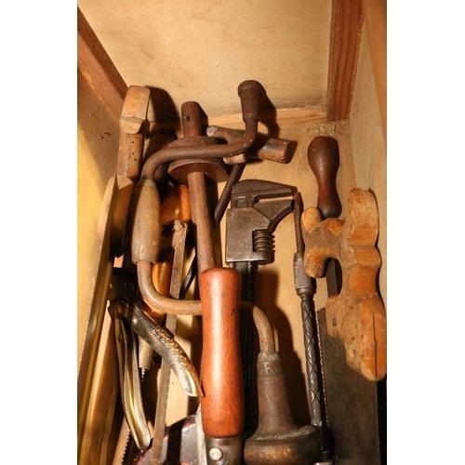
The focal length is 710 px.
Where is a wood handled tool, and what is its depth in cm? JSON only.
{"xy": [325, 174], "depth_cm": 72.6}
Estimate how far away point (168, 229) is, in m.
0.715
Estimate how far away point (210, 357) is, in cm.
61.0
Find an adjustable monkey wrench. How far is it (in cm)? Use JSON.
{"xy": [253, 248], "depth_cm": 71.2}
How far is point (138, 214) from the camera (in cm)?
66.4
